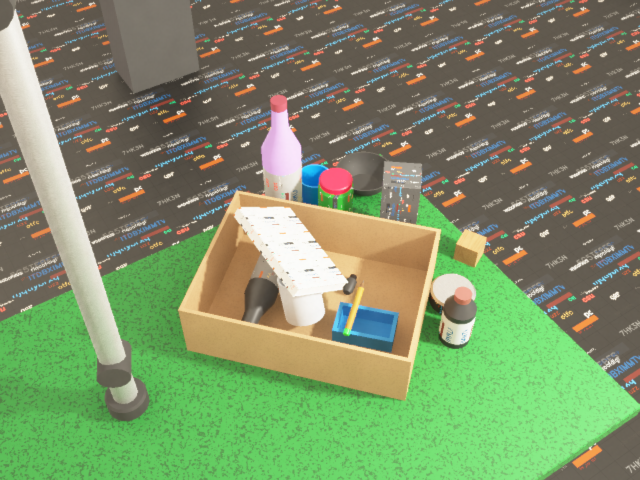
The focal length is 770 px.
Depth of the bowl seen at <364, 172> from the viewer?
1.69 meters.
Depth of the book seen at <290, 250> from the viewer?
1.34 meters.
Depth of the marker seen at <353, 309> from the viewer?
1.37 meters.
